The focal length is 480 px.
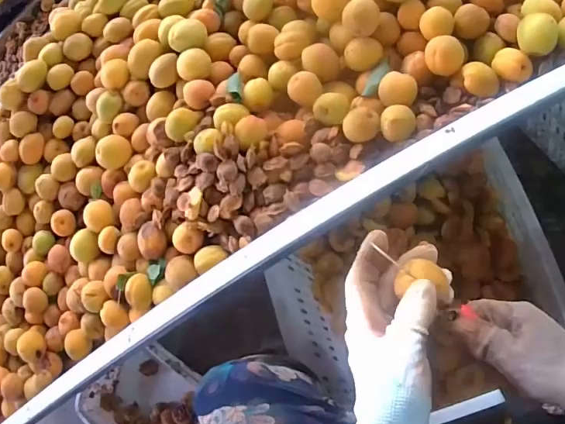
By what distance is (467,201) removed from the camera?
68.9cm

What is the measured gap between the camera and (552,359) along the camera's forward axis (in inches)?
10.38

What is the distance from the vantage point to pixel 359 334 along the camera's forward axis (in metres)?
0.325

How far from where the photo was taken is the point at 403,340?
0.296 m

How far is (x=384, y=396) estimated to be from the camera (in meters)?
0.291

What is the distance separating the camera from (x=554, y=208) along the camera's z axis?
788 millimetres

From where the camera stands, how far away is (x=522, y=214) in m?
0.547

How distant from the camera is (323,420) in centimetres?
41.4

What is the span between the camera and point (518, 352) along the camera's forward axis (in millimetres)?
278
